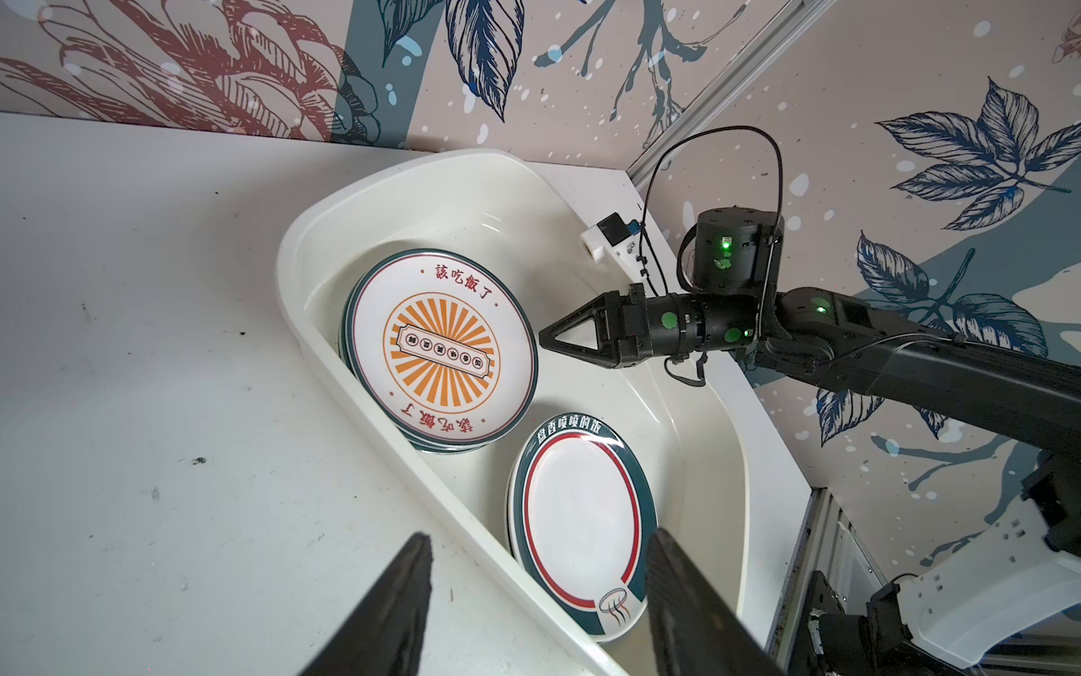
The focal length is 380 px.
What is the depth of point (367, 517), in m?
0.280
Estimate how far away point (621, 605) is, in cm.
35.1
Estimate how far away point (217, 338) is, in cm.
27.2
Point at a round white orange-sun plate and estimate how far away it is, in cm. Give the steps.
Position in the image: (437, 334)
Edges: (375, 266), (510, 427)
Apparent span = √((510 − 375)² + (427 − 266)²) = 210 px
Actual span ≈ 18.1 cm
Distance = focal length × actual span / apparent span = 380 × 18.1 / 210 = 32.8 cm
